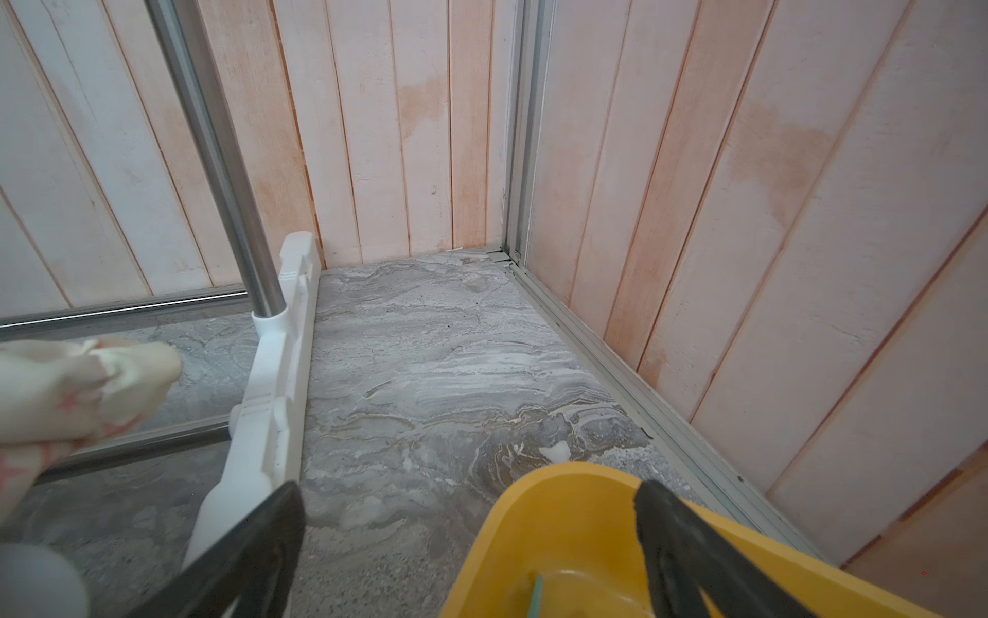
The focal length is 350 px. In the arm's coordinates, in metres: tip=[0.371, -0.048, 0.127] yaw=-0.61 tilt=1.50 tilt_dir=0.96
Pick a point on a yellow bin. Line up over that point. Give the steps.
Yellow bin: at (577, 514)
Where the gripper would land: (477, 593)
Error right in the image: about 0.049 m
Error up in the image: about 0.039 m
Image right, in the arm's axes = (cos(yaw), sin(yaw)) = (cos(-0.61), sin(-0.61)) = (0.820, -0.573)
Image up, in the arm's axes = (-sin(yaw), cos(yaw)) = (0.573, 0.820)
Move = error right * image right + error up * image up = 0.049 * (0.820, -0.573) + 0.039 * (0.573, 0.820) = (0.063, 0.004) m
Target = tip + move = (0.371, -0.048) + (0.063, 0.004) = (0.434, -0.044) m
Distance to move = sqrt(0.063^2 + 0.004^2) = 0.063 m
Already lined up (within 0.02 m)? 0.063 >= 0.02, so no
